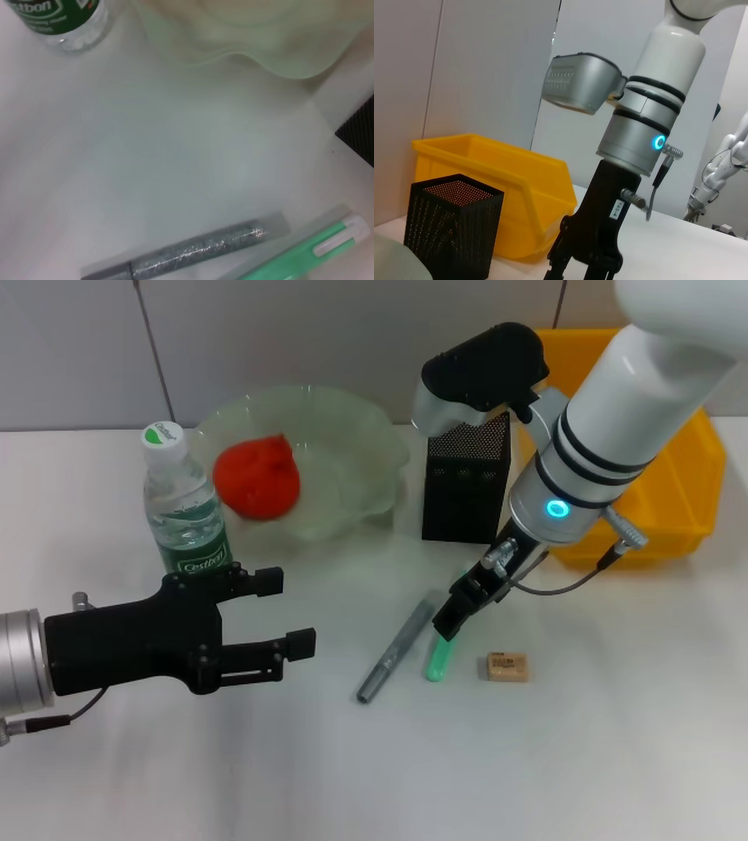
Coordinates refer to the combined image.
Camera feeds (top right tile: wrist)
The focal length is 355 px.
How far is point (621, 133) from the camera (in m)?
0.326
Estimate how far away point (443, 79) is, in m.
0.540
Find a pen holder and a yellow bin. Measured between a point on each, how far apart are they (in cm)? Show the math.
Pen holder: pixel (453, 234), depth ~ 35.9 cm
Yellow bin: pixel (502, 175), depth ~ 45.4 cm
Difference in the image plane ~ 6.1 cm
Depth difference = 45.4 - 35.9 = 9.5 cm
Total distance = sqrt(difference in the image plane**2 + depth difference**2) = sqrt(6.1**2 + 9.5**2) = 11.3 cm
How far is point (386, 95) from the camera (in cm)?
45.2
